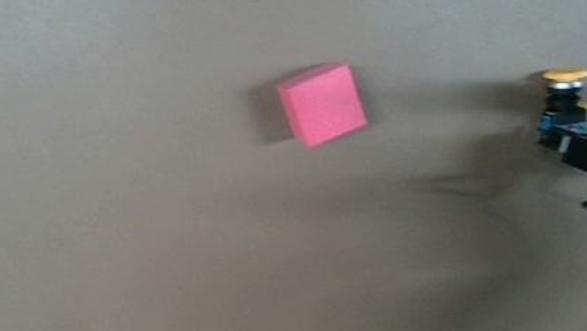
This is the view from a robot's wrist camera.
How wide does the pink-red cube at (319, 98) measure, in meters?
It's about 0.066m across.
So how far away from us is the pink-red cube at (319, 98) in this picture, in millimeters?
Roughly 511mm.
